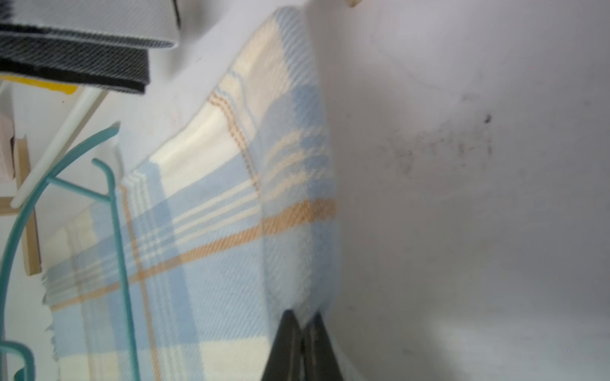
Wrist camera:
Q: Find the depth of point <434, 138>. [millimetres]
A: around 116 millimetres
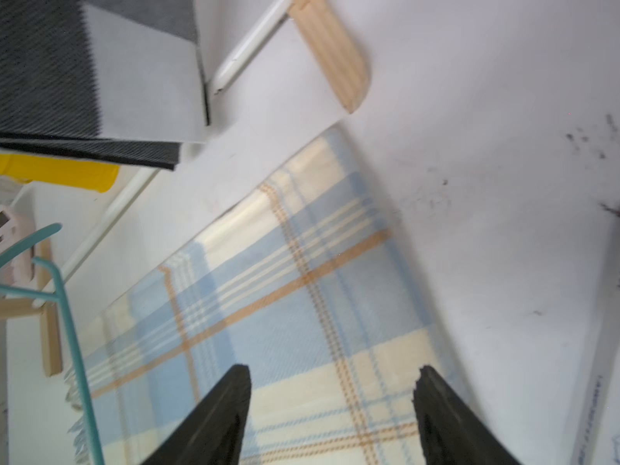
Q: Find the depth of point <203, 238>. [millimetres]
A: around 255 millimetres
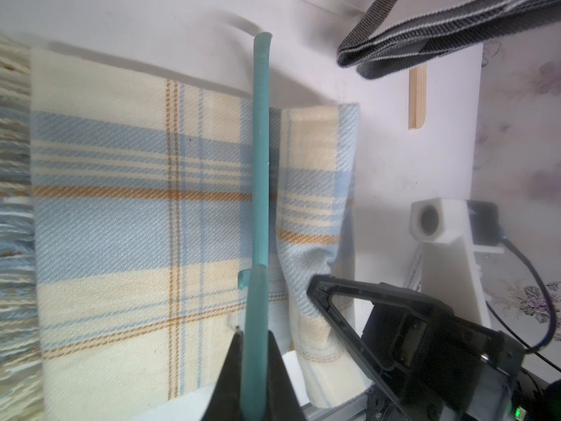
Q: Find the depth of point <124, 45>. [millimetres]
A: around 164 millimetres
